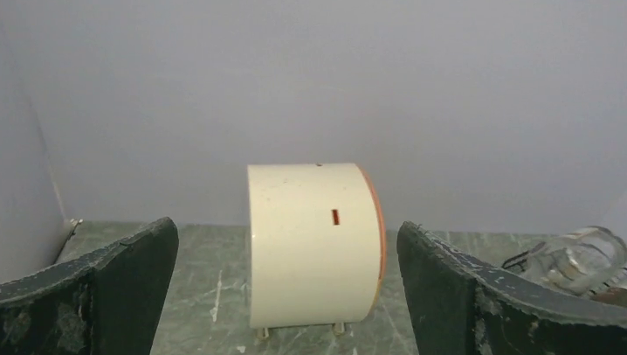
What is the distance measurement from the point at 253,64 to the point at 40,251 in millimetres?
493

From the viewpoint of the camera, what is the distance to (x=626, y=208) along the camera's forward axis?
0.85 metres

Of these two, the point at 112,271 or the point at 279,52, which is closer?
the point at 112,271

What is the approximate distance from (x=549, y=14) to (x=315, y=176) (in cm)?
46.0

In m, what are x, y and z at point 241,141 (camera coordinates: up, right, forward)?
(0.066, -0.131, 0.682)

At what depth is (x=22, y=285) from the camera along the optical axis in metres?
0.08

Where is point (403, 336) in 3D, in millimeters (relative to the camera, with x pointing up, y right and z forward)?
(-266, 150, 632)

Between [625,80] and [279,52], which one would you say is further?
[625,80]

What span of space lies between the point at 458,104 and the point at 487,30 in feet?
0.43

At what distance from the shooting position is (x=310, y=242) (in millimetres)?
467

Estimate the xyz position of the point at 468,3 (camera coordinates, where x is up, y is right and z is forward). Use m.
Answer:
(0.268, 0.238, 0.586)

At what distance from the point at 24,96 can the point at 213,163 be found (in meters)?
0.32

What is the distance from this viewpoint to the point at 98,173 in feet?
2.25

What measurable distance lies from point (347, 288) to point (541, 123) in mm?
524

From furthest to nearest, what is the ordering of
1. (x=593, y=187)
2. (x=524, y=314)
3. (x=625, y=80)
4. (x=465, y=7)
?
(x=593, y=187) → (x=625, y=80) → (x=465, y=7) → (x=524, y=314)

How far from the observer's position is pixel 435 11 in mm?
588

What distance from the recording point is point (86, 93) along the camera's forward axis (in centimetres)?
60.1

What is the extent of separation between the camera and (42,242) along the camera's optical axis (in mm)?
641

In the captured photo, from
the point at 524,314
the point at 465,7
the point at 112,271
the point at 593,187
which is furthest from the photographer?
the point at 593,187

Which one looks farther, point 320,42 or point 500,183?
point 500,183

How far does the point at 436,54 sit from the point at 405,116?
0.384ft

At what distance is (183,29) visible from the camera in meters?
0.56

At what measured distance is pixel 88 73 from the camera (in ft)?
1.91
